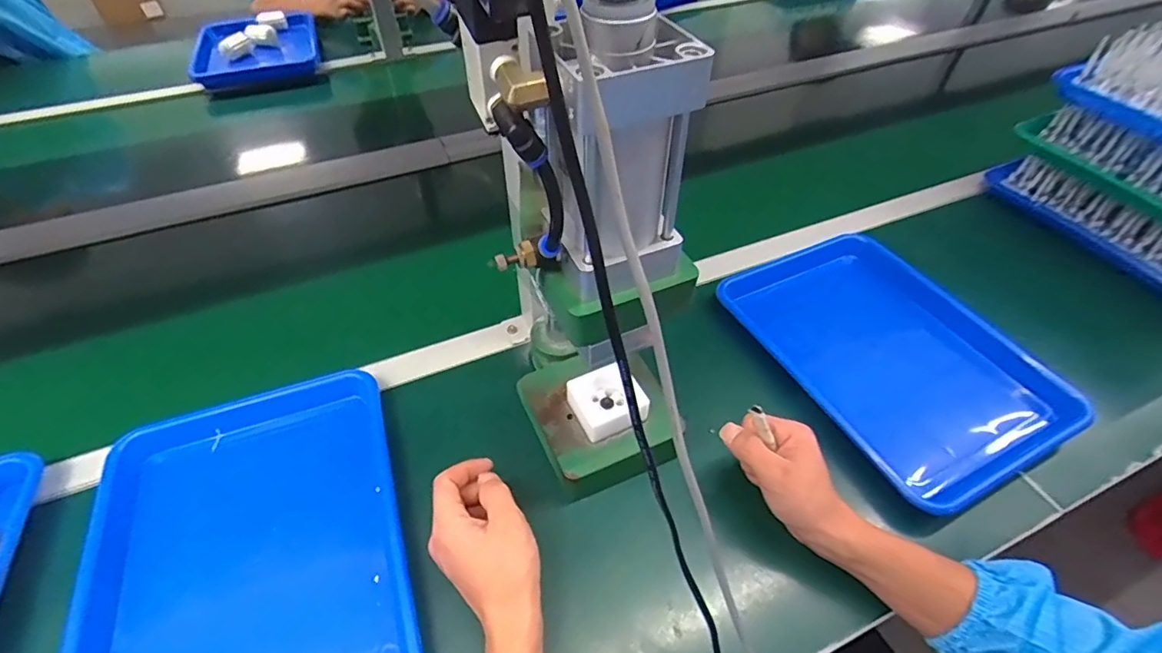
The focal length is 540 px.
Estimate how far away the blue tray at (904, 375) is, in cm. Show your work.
Edge pixels: (806, 249), (1021, 473)
Actual size ≈ 35.0 cm
Size in pixels = sqrt((1021 - 806)^2 + (473 - 249)^2) = 310 px
Distance = focal length * actual size / size in pixels = 540 * 35.0 / 310 = 61.0 cm
